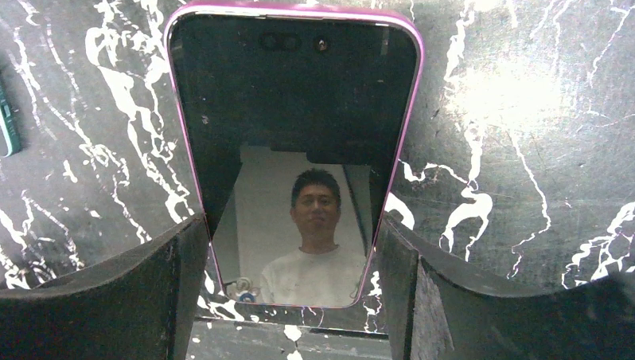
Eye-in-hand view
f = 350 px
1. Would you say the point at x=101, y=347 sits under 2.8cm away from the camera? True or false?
False.
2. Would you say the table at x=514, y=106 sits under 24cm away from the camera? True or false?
True.
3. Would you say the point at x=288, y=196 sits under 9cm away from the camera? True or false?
False.
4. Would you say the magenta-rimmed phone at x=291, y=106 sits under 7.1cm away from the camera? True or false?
False.
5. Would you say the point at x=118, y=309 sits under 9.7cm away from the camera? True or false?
True.
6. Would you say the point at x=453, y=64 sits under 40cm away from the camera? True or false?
True.
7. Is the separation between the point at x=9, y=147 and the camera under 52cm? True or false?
True.
